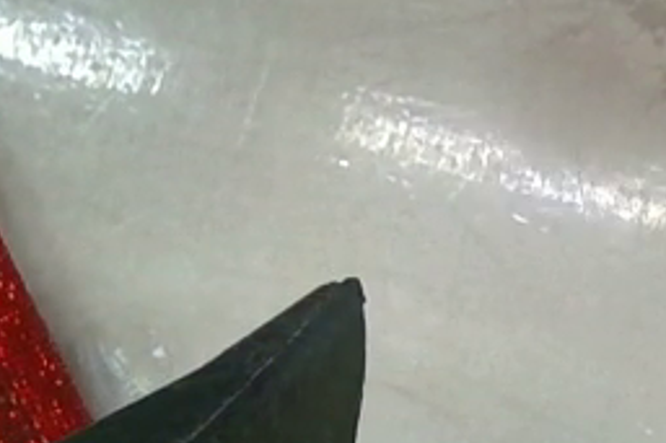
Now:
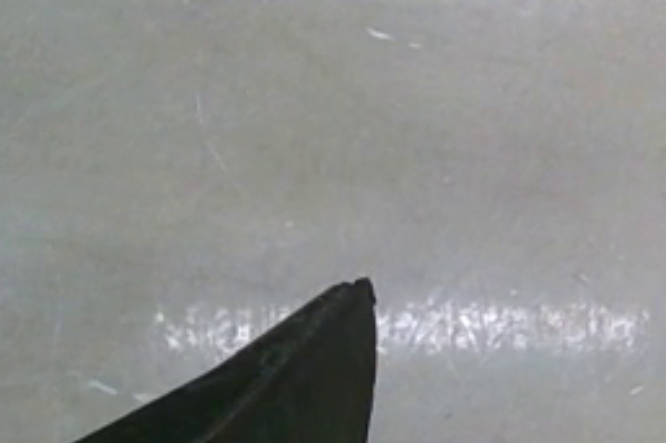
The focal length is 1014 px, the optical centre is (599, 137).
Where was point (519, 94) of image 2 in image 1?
[616, 276]
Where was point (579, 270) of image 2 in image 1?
[646, 423]
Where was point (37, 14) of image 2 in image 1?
[294, 174]
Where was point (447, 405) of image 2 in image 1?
out of view
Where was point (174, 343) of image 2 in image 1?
hidden
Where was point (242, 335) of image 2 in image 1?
[387, 429]
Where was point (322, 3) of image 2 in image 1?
[483, 191]
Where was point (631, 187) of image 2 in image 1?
out of view
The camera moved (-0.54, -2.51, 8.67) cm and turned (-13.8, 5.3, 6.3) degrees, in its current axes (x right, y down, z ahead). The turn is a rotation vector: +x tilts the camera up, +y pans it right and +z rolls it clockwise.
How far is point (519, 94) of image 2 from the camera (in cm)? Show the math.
In image 1: (616, 276)
Lens distortion: small
Without the rotation = (616, 276) rotated by (13.8, -5.3, -6.3) degrees = (524, 33)
Parallax in y = 33 - 94 = -61 px
Pixels from centre = 33 - 137 = -104 px
Depth = (focal length · move down - pixels from centre · move ahead) / parallax = (1014 · (-2.51) - (-104) · 8.67) / (-61) = (-2545.14 - (-901.68)) / (-61) = -1643.46 / (-61) = 26.9 cm
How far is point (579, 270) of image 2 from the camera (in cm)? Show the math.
In image 1: (646, 423)
Lens distortion: small
Without the rotation = (646, 423) rotated by (13.8, -5.3, -6.3) degrees = (569, 170)
Parallax in y = 170 - 270 = -100 px
Pixels from centre = 170 - 137 = 33 px
Depth = (focal length · move down - pixels from centre · move ahead) / parallax = (1014 · (-2.51) - 33 · 8.67) / (-100) = (-2545.14 - 286.11) / (-100) = -2831.25 / (-100) = 28.3 cm
